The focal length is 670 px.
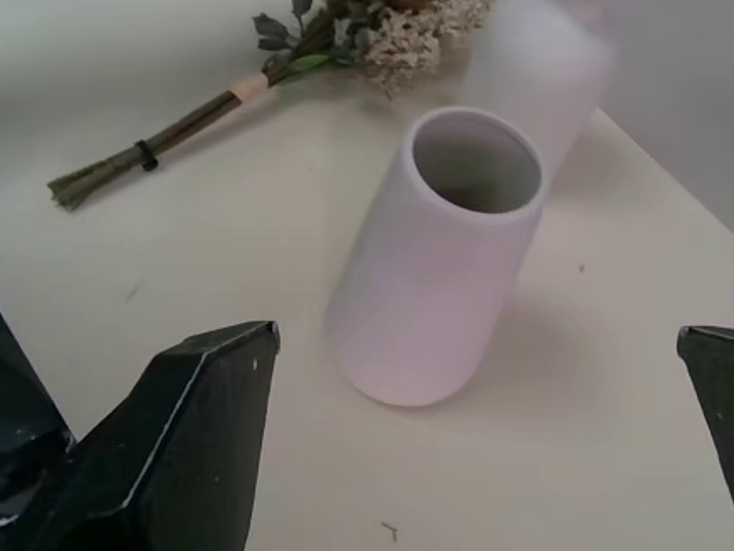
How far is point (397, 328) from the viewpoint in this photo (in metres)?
0.285

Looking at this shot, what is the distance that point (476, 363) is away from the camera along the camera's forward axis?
324 mm

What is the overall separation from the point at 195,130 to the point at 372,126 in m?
0.112

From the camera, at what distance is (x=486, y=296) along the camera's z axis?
0.268 metres

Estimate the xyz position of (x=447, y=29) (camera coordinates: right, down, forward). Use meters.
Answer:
(0.052, -0.157, 0.419)

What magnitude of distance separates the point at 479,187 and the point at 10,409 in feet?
1.640

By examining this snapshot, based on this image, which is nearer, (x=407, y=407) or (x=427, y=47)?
(x=407, y=407)

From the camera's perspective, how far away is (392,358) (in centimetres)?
30.2

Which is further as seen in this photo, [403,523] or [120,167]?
[120,167]

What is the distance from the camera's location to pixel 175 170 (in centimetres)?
39.3

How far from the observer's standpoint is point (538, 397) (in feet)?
1.143

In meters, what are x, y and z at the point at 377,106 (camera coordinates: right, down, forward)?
(0.008, -0.113, 0.446)

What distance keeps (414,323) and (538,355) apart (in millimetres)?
114

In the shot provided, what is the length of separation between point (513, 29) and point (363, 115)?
0.126 metres

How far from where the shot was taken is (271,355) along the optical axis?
0.107 metres

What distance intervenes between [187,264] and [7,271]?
84 millimetres

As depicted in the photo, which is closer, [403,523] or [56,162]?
[403,523]

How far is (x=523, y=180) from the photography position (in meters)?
0.256

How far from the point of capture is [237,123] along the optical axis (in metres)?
0.420

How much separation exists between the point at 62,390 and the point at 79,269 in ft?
0.218

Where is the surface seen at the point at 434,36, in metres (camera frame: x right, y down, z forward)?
(0.043, -0.151, 0.416)
